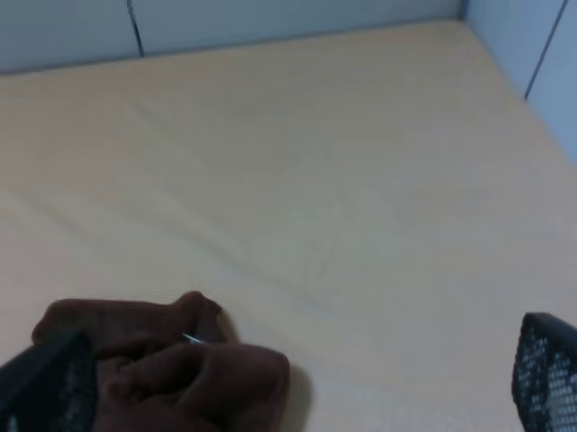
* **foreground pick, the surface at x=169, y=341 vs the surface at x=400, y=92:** the surface at x=169, y=341
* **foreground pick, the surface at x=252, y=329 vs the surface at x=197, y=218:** the surface at x=252, y=329
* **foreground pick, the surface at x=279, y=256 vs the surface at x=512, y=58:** the surface at x=279, y=256
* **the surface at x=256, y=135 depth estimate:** 0.575 m
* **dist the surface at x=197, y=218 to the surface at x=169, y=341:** 0.138 m
